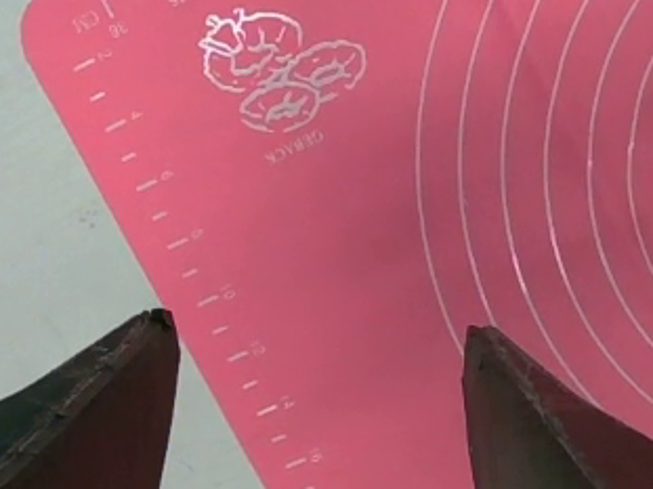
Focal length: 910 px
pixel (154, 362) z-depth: 0.136 m.
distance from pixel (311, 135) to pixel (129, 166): 0.055 m.
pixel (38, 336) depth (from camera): 0.284 m.
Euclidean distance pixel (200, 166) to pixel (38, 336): 0.075 m.
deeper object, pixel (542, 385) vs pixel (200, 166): Pixel (200, 166).
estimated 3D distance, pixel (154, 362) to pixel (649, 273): 0.174 m.
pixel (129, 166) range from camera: 0.270 m.
